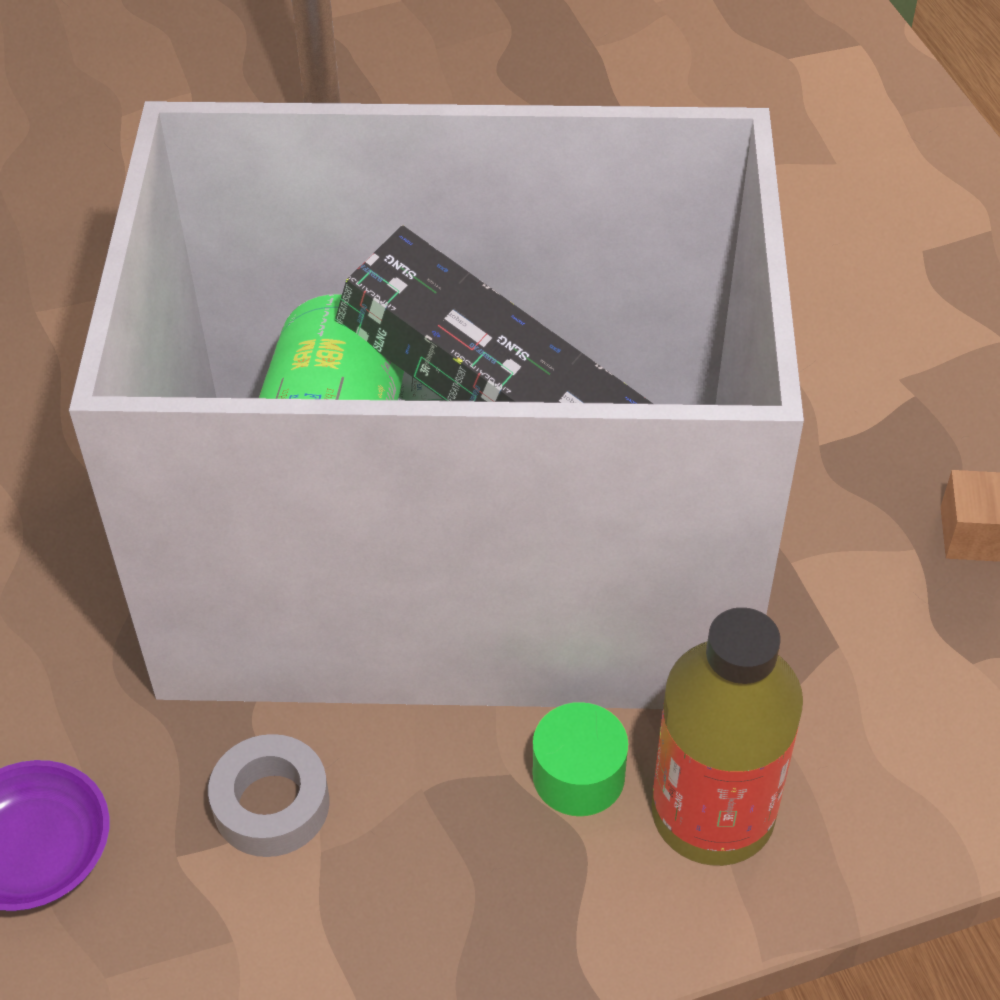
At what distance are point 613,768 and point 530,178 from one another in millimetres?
291

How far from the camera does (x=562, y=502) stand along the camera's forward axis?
74.8 centimetres

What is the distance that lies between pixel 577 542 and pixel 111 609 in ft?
0.932

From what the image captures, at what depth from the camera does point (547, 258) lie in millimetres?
898

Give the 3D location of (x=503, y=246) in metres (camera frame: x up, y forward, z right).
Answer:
(0.131, 0.892, 0.002)

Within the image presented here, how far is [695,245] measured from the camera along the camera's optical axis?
88.8cm

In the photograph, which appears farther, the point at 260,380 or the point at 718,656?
the point at 260,380

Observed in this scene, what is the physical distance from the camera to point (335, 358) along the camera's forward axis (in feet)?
2.718

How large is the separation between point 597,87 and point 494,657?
1.655 ft

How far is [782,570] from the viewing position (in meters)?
0.929

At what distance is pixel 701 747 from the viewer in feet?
2.445

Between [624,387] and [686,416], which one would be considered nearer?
[686,416]

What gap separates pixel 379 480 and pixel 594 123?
216mm

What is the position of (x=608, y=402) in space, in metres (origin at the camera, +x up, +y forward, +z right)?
(0.046, 0.826, 0.052)

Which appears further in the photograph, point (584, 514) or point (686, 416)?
point (584, 514)

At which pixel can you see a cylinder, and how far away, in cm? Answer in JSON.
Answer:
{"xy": [579, 759], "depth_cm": 82.2}

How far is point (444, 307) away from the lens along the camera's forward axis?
830mm

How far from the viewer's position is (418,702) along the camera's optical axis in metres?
0.877
